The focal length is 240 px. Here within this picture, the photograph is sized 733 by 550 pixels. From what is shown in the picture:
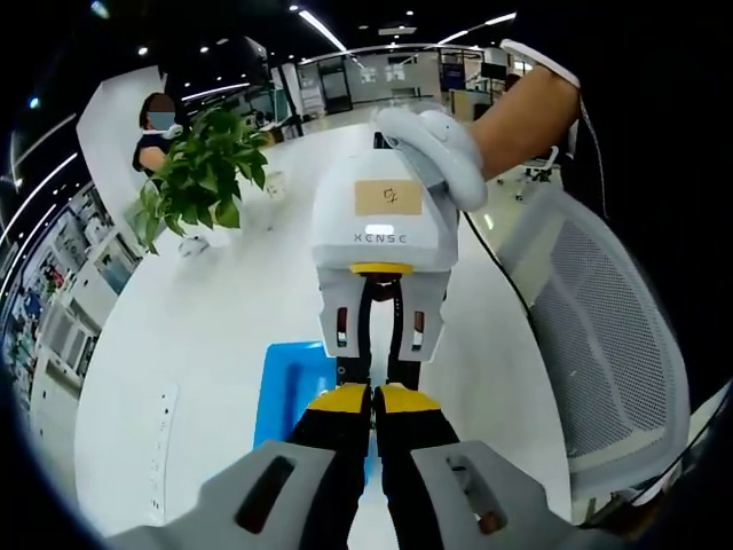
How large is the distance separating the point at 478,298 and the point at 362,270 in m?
0.292

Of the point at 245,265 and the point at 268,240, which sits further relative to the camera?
the point at 268,240

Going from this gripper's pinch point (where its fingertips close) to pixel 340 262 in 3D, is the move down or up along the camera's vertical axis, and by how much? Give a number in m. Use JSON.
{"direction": "up", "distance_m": 0.064}

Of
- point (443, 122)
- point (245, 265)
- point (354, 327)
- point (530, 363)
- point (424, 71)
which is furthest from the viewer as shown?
point (424, 71)

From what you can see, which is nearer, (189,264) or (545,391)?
(545,391)

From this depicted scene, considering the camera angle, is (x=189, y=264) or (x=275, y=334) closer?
(x=275, y=334)

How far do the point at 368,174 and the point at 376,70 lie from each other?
6.231 m

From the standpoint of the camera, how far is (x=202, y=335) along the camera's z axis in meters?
0.365

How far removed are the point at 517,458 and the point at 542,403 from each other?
76 millimetres

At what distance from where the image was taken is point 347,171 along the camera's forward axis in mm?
95

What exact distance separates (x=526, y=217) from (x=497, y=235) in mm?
1348

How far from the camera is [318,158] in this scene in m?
0.924

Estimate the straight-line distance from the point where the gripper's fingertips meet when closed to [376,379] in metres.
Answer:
0.179

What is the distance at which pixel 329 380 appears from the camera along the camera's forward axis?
28.3 cm

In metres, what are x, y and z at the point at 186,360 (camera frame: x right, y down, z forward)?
(-0.338, 0.154, 0.327)

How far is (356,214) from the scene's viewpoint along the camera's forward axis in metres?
0.089

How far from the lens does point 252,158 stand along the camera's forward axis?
43.1 centimetres

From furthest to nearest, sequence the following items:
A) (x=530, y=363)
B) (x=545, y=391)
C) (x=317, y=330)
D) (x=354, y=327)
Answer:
(x=317, y=330), (x=530, y=363), (x=545, y=391), (x=354, y=327)

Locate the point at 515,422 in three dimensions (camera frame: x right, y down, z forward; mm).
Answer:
(169, 170, 205)

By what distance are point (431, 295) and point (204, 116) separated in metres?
0.582

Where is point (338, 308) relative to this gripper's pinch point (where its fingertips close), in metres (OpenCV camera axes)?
(-0.025, -0.037, 0.041)

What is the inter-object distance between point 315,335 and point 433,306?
23.4 centimetres

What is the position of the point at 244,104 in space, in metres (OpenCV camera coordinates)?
(-2.888, -3.921, 3.931)

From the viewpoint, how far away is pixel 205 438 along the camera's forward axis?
0.229 meters

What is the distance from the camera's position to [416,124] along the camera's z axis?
0.086 meters

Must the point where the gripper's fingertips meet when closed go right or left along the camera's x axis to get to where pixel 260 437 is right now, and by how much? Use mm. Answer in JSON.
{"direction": "left", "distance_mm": 122}

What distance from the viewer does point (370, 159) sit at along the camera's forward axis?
0.095 meters
